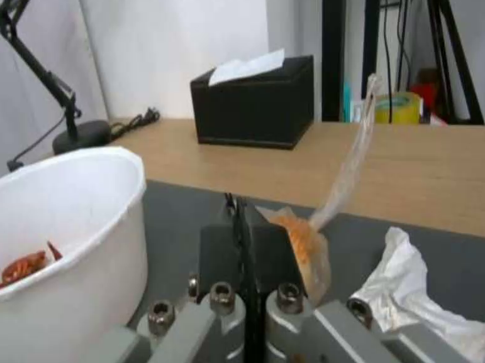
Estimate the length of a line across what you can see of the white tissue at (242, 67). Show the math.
Physical size ≈ 12.9 cm
Edges: (211, 75), (284, 57)
Size in pixels = sqrt((284 - 211)^2 + (75 - 57)^2) = 75 px
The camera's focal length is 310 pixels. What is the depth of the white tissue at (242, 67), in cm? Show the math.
Distance from the camera = focal length * physical size / size in pixels = 310 * 12.9 / 75 = 53.3 cm
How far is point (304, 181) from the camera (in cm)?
44.5
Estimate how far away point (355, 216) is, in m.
0.353
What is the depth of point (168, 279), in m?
0.337
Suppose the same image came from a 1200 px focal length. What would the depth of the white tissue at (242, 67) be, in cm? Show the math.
Distance from the camera = focal length * physical size / size in pixels = 1200 * 12.9 / 75 = 206.4 cm
